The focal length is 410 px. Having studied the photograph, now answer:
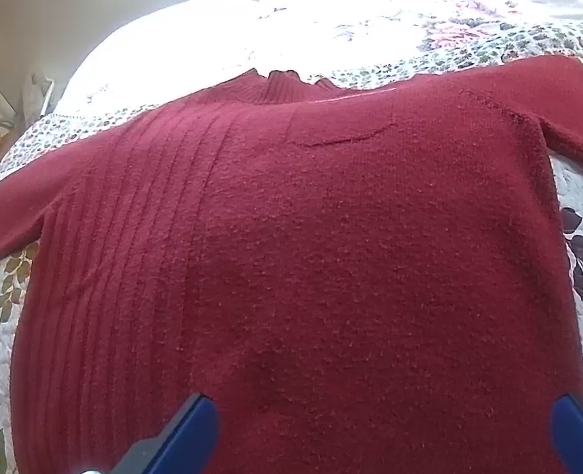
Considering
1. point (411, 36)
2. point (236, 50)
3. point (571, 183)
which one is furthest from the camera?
point (236, 50)

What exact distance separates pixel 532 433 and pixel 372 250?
0.466 ft

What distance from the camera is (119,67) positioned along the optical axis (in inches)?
44.75

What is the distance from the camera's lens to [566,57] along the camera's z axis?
1.077 feet

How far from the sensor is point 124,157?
1.340ft

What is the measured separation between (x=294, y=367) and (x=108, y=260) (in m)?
0.20

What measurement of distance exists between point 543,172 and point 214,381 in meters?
0.26

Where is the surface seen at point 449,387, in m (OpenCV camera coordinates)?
(0.083, 0.080, 0.194)

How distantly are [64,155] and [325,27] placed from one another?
2.203 ft

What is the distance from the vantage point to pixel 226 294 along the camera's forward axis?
0.26m

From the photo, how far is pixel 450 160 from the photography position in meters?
0.26

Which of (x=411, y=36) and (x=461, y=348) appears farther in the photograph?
(x=411, y=36)

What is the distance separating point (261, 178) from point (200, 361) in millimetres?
135

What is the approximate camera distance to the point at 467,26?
694mm

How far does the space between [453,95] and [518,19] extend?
1.926 feet

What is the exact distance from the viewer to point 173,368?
0.798 ft

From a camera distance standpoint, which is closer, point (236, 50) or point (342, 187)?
point (342, 187)

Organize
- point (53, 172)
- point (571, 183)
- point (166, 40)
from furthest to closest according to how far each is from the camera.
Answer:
point (166, 40)
point (53, 172)
point (571, 183)

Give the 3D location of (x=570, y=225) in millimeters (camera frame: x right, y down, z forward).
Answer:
(201, -14, 245)

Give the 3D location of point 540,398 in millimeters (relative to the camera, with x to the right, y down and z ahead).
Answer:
(135, 89, 179)

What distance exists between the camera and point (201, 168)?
1.075ft

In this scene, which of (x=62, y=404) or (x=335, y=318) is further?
(x=62, y=404)

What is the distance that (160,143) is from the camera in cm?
38.1
